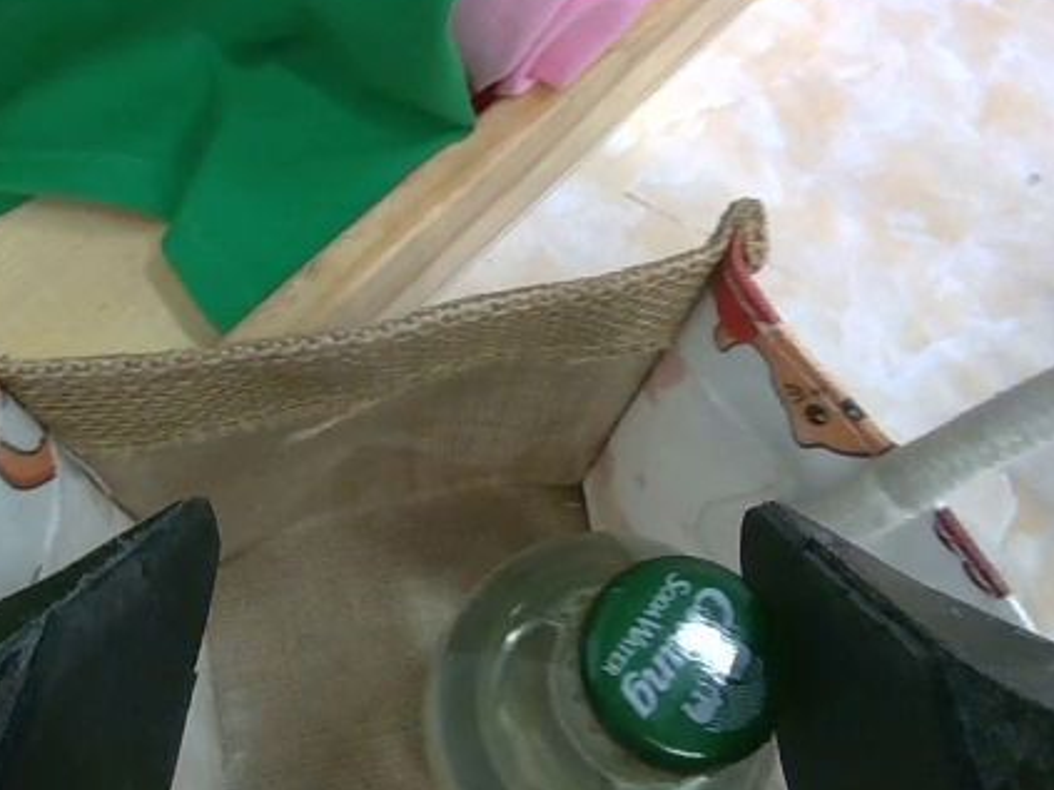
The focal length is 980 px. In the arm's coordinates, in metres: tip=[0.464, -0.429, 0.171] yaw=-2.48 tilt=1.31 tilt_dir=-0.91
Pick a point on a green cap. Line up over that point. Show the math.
Green cap: at (674, 656)
Spot straight below the gripper: (480, 582)
Error right in the picture ≈ 0.024 m
Error up in the picture ≈ -0.024 m
Picture right, in the arm's axes = (cos(yaw), sin(yaw)) = (cos(-2.48), sin(-2.48)) = (-0.789, -0.614)
Picture up, in the arm's axes = (-sin(yaw), cos(yaw)) = (0.614, -0.789)
Move = error right · picture right + error up · picture up = 0.024 · (-0.789, -0.614) + (-0.024) · (0.614, -0.789) = (-0.034, 0.004) m
New position = tip + move = (0.464, -0.429) + (-0.034, 0.004) = (0.430, -0.425) m
Length of the move = √((-0.034)² + 0.004²) = 0.034 m
Lined up already (within 0.02 m)? 0.034 ≥ 0.02, so no
